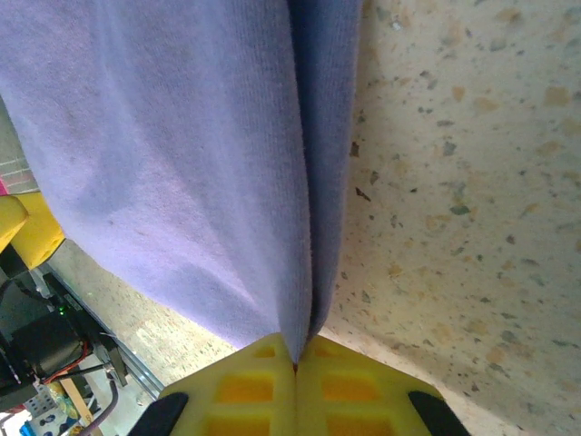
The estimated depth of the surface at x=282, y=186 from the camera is 0.073 meters.
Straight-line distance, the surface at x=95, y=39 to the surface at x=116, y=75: 0.017 meters.
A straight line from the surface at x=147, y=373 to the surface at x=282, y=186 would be 0.314 meters long.
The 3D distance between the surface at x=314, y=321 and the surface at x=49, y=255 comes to 0.251 meters.
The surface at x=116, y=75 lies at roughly 0.102 meters from the camera.
